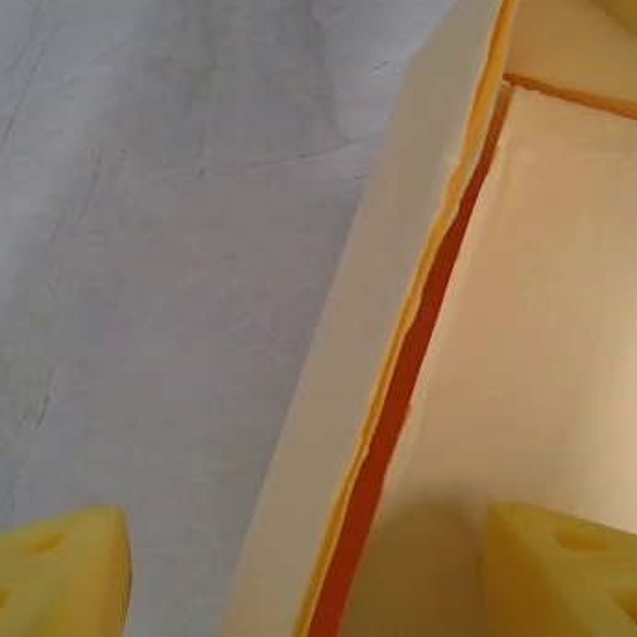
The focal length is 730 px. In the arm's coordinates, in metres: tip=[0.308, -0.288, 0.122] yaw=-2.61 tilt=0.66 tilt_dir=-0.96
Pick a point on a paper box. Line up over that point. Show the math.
Paper box: at (606, 340)
Where the gripper would land: (306, 544)
Error right in the image ≈ 0.039 m
Error up in the image ≈ 0.026 m
Image right, in the arm's axes = (cos(yaw), sin(yaw)) = (cos(-2.61), sin(-2.61)) = (-0.862, -0.507)
Image up, in the arm's axes = (-sin(yaw), cos(yaw)) = (0.507, -0.862)
Move = error right * image right + error up * image up = 0.039 * (-0.862, -0.507) + 0.026 * (0.507, -0.862) = (-0.020, -0.042) m
New position = tip + move = (0.308, -0.288) + (-0.020, -0.042) = (0.288, -0.330) m
Distance to move = sqrt((-0.020)^2 + (-0.042)^2) = 0.047 m
Already lined up (within 0.02 m)? 0.047 >= 0.02, so no
